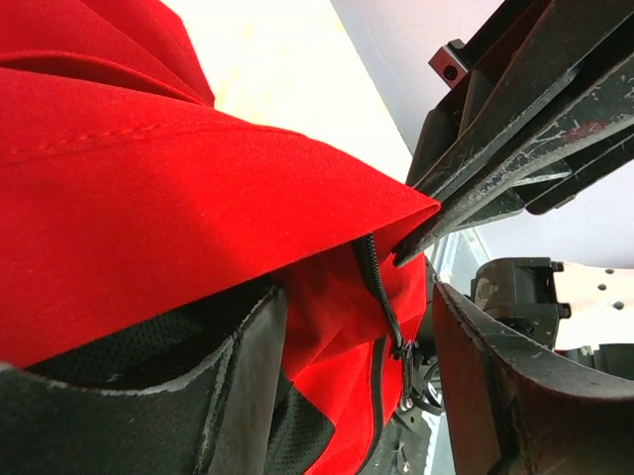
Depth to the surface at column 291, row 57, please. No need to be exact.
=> 16 in
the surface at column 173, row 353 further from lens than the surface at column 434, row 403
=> no
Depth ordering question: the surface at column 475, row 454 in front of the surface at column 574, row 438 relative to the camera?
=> no
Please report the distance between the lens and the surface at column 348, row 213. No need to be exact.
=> 4 in
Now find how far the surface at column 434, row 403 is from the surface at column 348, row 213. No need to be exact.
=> 15 in
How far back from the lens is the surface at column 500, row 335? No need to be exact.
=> 4 in
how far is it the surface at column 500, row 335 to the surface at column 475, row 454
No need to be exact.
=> 1 in
